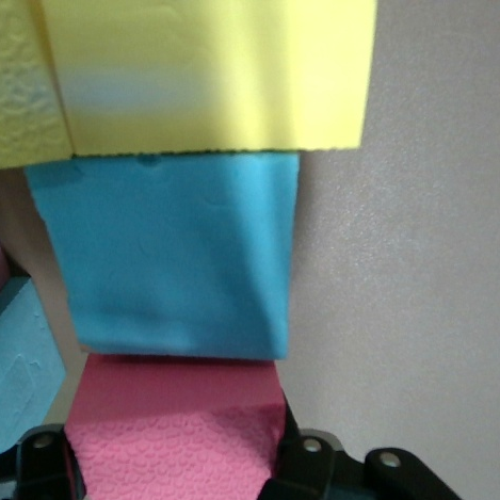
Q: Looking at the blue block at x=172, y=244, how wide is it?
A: 5.8 cm
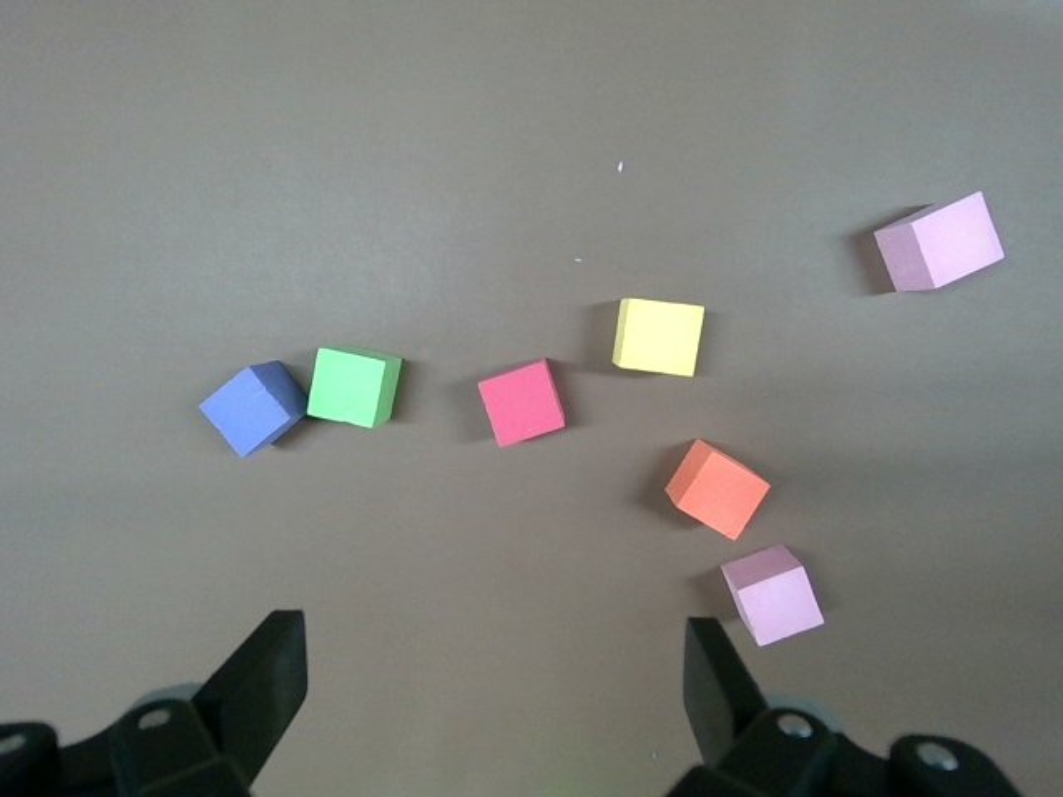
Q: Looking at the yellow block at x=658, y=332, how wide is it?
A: 6.9 cm
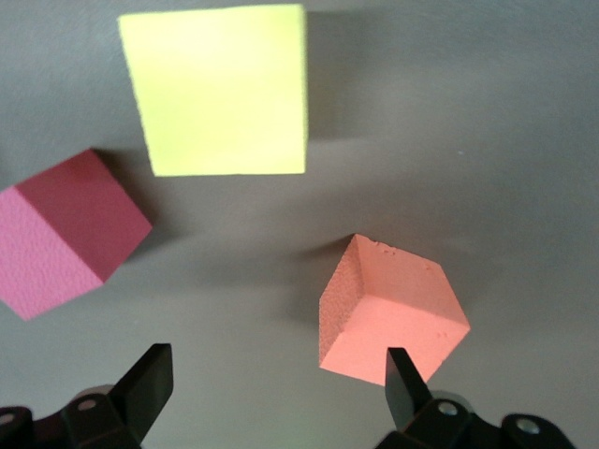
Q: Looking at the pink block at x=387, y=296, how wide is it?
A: 8.9 cm
